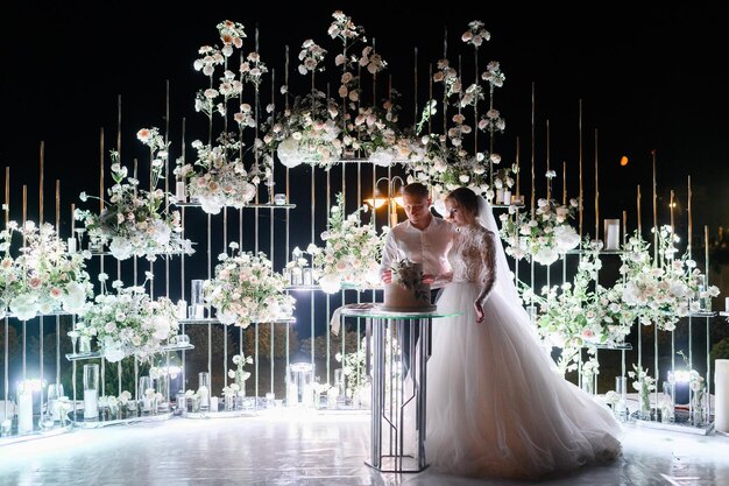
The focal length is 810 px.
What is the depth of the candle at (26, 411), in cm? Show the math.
Edge pixels: (25, 389), (25, 434)
Physical span ~ 33.9 cm
Span in pixels = 434 - 389 = 45 px
Distance from the camera = focal length * physical span / span in pixels = 810 * 33.9 / 45 = 610.2 cm
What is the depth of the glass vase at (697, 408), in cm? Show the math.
Edge pixels: (699, 391), (698, 426)
Physical span ~ 27.7 cm
Span in pixels = sqrt((699 - 698)**2 + (426 - 391)**2) = 35 px
Distance from the camera = focal length * physical span / span in pixels = 810 * 27.7 / 35 = 641.1 cm
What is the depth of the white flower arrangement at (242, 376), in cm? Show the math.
Edge pixels: (249, 355), (239, 394)
Physical span ~ 35.1 cm
Span in pixels = sqrt((249 - 239)**2 + (394 - 355)**2) = 40 px
Distance from the camera = focal length * physical span / span in pixels = 810 * 35.1 / 40 = 710.8 cm
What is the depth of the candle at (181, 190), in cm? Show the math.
Edge pixels: (181, 181), (180, 202)
Physical span ~ 17.7 cm
Span in pixels = sqrt((181 - 180)**2 + (202 - 181)**2) = 21 px
Distance from the camera = focal length * physical span / span in pixels = 810 * 17.7 / 21 = 682.7 cm
